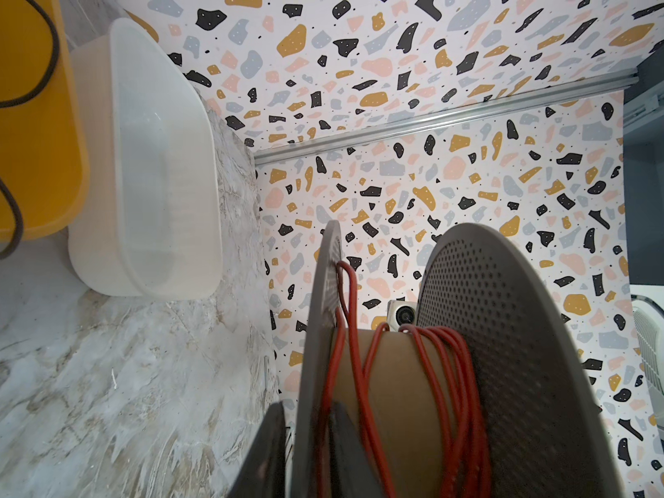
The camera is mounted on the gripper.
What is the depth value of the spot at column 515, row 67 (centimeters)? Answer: 64.7
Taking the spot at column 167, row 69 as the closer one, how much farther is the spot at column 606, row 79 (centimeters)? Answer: 44.1
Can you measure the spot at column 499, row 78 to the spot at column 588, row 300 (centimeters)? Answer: 58.2
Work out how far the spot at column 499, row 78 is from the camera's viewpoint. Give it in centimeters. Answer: 67.6
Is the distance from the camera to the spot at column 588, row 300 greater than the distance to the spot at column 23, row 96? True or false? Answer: true
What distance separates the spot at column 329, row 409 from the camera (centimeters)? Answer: 8.7
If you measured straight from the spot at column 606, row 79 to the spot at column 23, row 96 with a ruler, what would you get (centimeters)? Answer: 106.3
